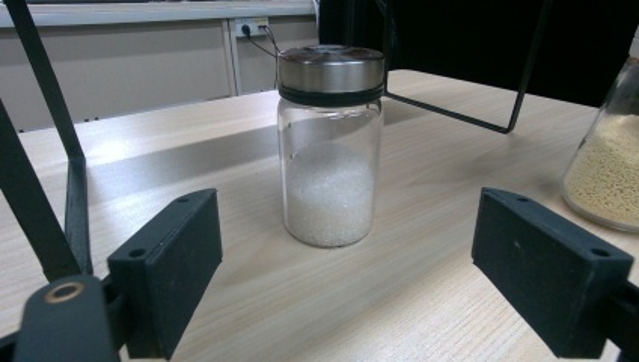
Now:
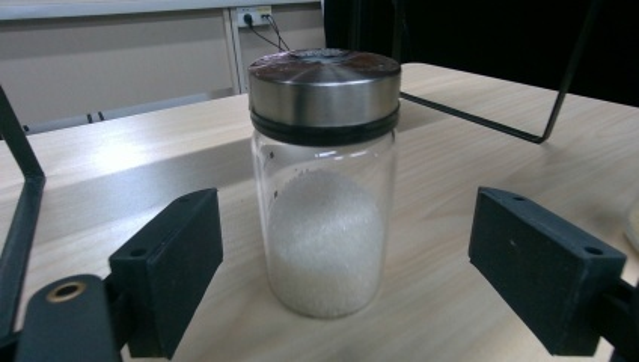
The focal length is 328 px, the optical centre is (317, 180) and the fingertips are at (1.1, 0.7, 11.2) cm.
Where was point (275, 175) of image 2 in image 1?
[291, 142]
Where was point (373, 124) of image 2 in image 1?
[364, 92]
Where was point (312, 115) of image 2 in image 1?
[323, 84]
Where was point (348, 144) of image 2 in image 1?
[347, 106]
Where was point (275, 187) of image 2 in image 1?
[290, 152]
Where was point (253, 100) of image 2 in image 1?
[282, 76]
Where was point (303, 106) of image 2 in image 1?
[317, 78]
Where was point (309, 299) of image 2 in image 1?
[318, 231]
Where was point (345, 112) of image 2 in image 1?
[346, 82]
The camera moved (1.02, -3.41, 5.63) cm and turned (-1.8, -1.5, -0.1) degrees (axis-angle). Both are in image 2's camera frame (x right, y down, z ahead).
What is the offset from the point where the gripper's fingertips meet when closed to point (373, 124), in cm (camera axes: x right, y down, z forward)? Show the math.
In image 1: (364, 92)
Lens distortion: small
Without the rotation = (364, 92) rotated by (1.8, 1.5, 0.1) degrees = (373, 81)
Disparity in y = 81 - 124 = -43 px
Pixels from centre = 81 - 180 = -99 px
Depth = (focal length · move down - pixels from centre · move ahead) / disparity = (328 · (-3.41) - (-99) · 5.63) / (-43) = (-1118.48 - (-557.37)) / (-43) = -561.11 / (-43) = 13.0 cm
Right of the camera = (x - centre x) · depth / focal length = (373 - 317) · 13.0 / 328 = 2.2 cm
Down from the camera = (y - centre y) · depth / focal length = (124 - 180) · 13.0 / 328 = -2.2 cm
Offset = (right, down, depth) - fingertips = (2.2, -2.2, 13.0) - (1.1, 0.7, 11.2) = (1.1, -2.9, 1.8) cm
Would closing now pinch that exact spot? no
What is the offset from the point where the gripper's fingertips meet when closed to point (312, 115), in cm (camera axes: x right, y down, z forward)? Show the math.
In image 1: (323, 84)
Lens distortion: small
Without the rotation = (323, 84) rotated by (1.8, 1.5, 0.1) degrees = (332, 73)
Disparity in y = 73 - 115 = -42 px
Pixels from centre = 73 - 180 = -107 px
Depth = (focal length · move down - pixels from centre · move ahead) / disparity = (328 · (-3.41) - (-107) · 5.63) / (-42) = (-1118.48 - (-602.41)) / (-42) = -516.07 / (-42) = 12.3 cm
Right of the camera = (x - centre x) · depth / focal length = (312 - 317) · 12.3 / 328 = -0.2 cm
Down from the camera = (y - centre y) · depth / focal length = (115 - 180) · 12.3 / 328 = -2.4 cm
Offset = (right, down, depth) - fingertips = (-0.2, -2.4, 12.3) - (1.1, 0.7, 11.2) = (-1.3, -3.1, 1.1) cm
Would closing now pinch that exact spot? no
